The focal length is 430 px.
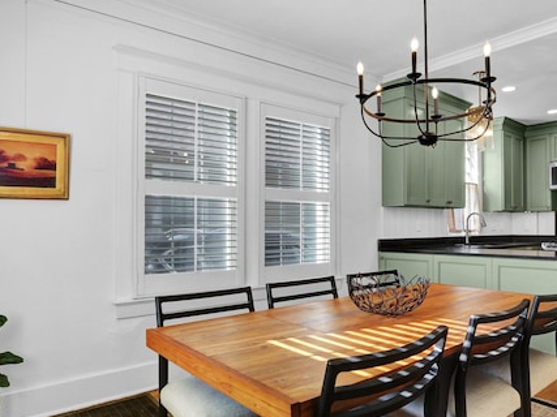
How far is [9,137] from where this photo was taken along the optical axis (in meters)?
2.60

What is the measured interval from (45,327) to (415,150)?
3.51m

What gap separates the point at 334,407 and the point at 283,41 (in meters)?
3.14

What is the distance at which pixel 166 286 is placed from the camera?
3.07 meters

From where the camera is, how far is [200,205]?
3.28m

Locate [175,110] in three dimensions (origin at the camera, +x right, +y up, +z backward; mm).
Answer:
(-735, 708, -3201)

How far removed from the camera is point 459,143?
4.83 m

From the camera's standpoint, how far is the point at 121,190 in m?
2.96

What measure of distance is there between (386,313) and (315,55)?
2.65m

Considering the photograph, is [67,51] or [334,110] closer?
[67,51]

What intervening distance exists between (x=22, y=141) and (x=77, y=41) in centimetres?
73

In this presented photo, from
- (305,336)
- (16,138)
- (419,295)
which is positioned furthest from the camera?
(16,138)

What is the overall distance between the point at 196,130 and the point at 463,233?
381cm

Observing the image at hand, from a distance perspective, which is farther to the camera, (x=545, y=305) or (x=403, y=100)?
(x=403, y=100)

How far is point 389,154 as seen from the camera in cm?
440

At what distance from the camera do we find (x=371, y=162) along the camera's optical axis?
438 cm

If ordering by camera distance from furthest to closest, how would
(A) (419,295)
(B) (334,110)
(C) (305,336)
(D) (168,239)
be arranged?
1. (B) (334,110)
2. (D) (168,239)
3. (A) (419,295)
4. (C) (305,336)

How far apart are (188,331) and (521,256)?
2789 mm

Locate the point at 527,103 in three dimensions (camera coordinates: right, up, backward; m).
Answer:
(2.91, 1.22, -4.85)

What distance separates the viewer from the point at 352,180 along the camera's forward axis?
166 inches

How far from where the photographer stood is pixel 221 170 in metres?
3.38

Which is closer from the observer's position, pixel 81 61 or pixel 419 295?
pixel 419 295

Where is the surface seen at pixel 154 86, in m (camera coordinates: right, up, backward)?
(-0.85, 0.85, -3.11)
